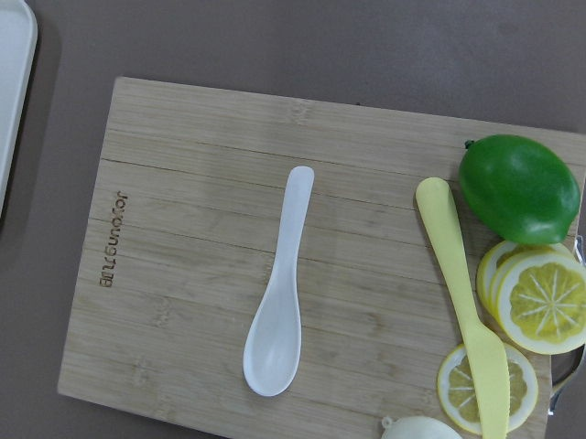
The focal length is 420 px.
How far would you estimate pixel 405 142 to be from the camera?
285mm

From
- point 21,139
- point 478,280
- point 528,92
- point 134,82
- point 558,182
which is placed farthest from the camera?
point 21,139

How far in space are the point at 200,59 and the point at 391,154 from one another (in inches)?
6.45

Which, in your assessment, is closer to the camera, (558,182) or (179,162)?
(558,182)

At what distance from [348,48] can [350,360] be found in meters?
0.221

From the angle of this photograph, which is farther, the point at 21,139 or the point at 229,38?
the point at 21,139

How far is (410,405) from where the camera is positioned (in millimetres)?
274

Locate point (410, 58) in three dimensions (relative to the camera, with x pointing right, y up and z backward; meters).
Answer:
(0.083, 0.114, -0.301)

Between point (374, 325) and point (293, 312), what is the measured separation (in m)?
0.055

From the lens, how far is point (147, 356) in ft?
0.997

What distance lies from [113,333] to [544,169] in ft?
0.982

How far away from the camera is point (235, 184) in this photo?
11.85 inches

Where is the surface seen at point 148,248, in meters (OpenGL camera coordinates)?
(-0.106, -0.022, -0.308)

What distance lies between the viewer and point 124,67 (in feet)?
1.102

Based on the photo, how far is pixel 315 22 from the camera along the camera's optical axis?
1.030ft

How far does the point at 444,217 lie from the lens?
0.268 metres

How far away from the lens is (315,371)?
0.934ft

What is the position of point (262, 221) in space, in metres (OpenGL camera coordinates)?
(-0.022, -0.003, -0.296)

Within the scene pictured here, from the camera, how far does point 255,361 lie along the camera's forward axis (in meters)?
0.276

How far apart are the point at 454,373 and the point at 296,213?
0.143 m

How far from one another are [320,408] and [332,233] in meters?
0.117

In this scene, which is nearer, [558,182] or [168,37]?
[558,182]

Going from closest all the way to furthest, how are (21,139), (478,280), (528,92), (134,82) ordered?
(478,280) → (528,92) → (134,82) → (21,139)
